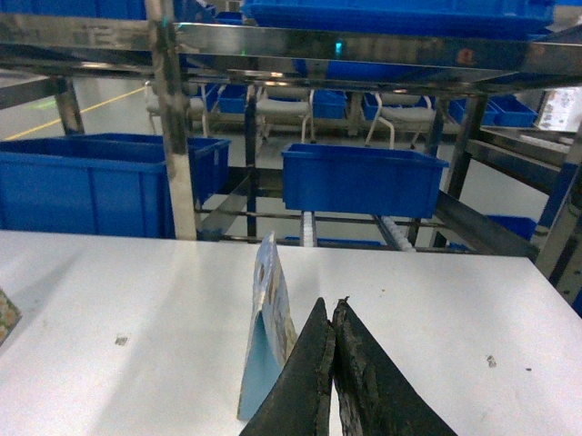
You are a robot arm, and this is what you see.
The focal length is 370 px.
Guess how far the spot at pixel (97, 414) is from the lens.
37.2 cm
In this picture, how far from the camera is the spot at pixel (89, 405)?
37.9 cm
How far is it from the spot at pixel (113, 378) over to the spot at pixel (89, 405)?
3.5 cm
